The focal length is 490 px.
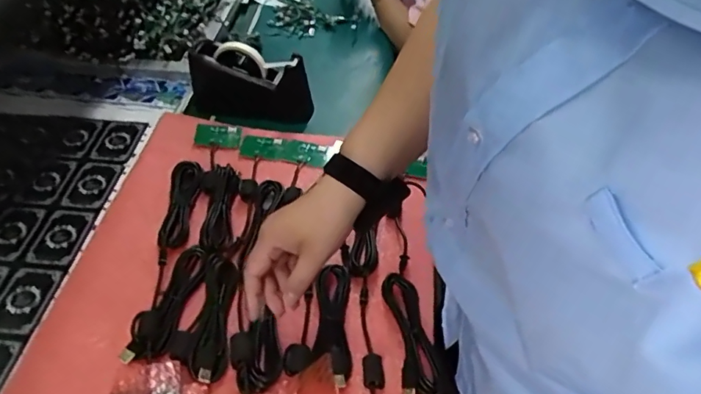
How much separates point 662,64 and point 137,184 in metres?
0.654

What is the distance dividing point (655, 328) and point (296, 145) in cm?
62.9

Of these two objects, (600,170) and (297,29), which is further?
(297,29)

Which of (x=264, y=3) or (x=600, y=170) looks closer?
(x=600, y=170)

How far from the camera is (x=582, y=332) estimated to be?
214 mm

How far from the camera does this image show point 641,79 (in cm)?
18.2

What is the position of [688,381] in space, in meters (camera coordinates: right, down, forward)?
(0.117, 0.064, 0.169)

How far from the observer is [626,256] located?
0.180 metres

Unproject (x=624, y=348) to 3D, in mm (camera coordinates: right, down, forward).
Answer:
(108, 60, 192)

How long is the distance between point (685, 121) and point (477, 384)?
0.371 m

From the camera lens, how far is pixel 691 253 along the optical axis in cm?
16.2

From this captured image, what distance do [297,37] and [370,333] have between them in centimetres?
69.7

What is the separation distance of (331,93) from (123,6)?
442 millimetres

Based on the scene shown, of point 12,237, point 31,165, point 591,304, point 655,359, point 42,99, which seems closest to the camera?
point 655,359

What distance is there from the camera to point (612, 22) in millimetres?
197

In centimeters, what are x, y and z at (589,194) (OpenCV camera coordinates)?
(9.3, -0.1, 19.0)

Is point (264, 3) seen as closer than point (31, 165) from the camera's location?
No

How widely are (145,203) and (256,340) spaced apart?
0.283 meters

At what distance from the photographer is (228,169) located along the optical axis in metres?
0.696

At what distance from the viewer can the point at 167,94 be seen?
0.859 metres

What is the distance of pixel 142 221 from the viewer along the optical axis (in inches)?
26.13

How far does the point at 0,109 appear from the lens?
2.513ft

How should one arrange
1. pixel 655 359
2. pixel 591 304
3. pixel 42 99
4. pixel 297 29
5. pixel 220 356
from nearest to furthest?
pixel 655 359 → pixel 591 304 → pixel 220 356 → pixel 42 99 → pixel 297 29
